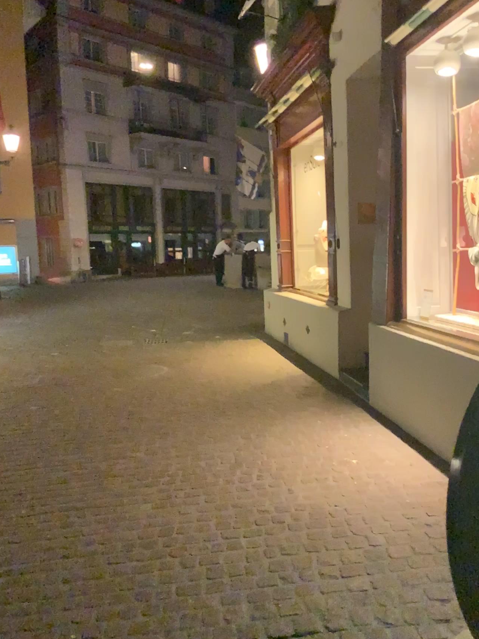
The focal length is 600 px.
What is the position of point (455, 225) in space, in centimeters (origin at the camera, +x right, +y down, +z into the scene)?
(156, -68, 428)

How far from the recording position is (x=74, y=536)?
10.4 feet

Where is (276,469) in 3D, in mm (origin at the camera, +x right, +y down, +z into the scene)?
(233, 945, 3804)

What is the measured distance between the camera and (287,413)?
4970 mm

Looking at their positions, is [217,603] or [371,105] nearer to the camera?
[217,603]

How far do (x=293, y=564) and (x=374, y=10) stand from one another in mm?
4290

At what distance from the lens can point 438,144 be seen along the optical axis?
442 cm

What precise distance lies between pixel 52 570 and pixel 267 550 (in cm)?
102

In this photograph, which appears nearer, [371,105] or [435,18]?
[435,18]

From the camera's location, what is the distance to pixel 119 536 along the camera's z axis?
3.11 meters

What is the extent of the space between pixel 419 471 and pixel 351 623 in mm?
1445

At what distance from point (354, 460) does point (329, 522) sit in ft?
2.74

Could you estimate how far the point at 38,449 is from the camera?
4523 millimetres

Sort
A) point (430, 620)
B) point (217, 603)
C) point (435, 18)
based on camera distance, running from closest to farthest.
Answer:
point (430, 620) → point (217, 603) → point (435, 18)

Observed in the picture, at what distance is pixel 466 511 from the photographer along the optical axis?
55.0 inches

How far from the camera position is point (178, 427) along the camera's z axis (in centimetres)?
482

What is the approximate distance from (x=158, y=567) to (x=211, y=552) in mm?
255

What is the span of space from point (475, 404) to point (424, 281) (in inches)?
133

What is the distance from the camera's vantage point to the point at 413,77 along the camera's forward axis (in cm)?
449

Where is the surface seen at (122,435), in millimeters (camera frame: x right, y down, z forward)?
(-917, 908, 4721)

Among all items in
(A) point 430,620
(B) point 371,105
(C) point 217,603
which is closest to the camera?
(A) point 430,620

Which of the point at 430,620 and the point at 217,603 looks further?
the point at 217,603

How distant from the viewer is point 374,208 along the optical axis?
4922 mm
